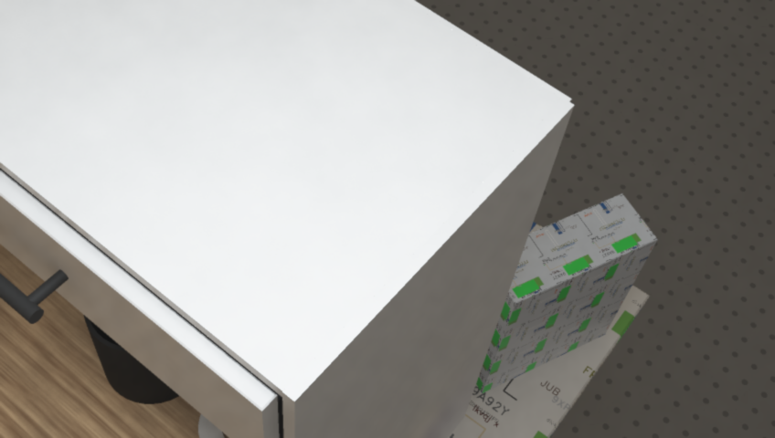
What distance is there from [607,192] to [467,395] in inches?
43.06

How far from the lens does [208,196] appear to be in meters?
0.597

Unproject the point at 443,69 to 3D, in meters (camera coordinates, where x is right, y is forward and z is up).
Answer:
(0.037, 0.665, 0.097)

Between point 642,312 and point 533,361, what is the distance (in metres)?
0.833

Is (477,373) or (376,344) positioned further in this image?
(477,373)

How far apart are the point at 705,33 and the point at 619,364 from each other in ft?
2.874

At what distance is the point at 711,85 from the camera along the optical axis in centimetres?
220.3

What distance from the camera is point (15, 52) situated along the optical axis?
647mm

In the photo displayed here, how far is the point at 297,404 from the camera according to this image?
21.21 inches

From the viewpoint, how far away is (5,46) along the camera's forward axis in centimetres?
64.9

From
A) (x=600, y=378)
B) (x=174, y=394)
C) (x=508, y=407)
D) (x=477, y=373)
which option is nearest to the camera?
(x=174, y=394)

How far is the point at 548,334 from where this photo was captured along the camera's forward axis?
41.70 inches

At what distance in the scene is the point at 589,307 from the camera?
1.056 meters

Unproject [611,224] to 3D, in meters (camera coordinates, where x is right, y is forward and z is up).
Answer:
(0.219, 0.995, -0.006)

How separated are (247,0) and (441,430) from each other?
0.507m

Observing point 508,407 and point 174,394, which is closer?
point 174,394

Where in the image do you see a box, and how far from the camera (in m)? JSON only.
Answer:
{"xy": [567, 287], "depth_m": 0.973}

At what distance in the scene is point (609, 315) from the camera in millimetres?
1109
